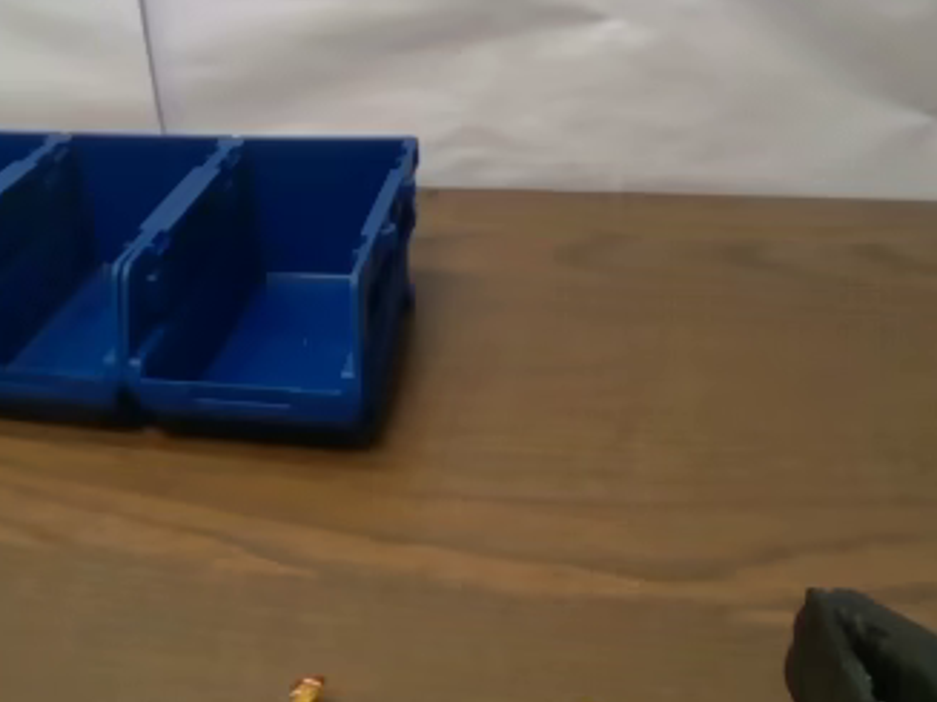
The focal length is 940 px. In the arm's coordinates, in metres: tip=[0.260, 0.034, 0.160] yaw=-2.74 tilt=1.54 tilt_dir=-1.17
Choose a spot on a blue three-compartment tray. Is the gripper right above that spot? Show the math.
Blue three-compartment tray: at (87, 276)
Where the gripper would land: below the image
Offset right in the image ≈ -0.169 m
Offset up in the image ≈ 0.384 m
Image right, in the arm's axes = (cos(yaw), sin(yaw)) = (cos(-2.74), sin(-2.74)) = (-0.920, -0.391)
Image up, in the arm's axes = (-sin(yaw), cos(yaw)) = (0.391, -0.920)
Move = offset right · image right + offset up · image up = -0.169 · (-0.920, -0.391) + 0.384 · (0.391, -0.920) = (0.306, -0.287) m
Goal = tip + move = (0.260, 0.034) + (0.306, -0.287) = (0.566, -0.253) m
Length of the move = √(0.306² + (-0.287)²) = 0.420 m
Lined up (within 0.02 m)? 0.420 ≥ 0.02, so no
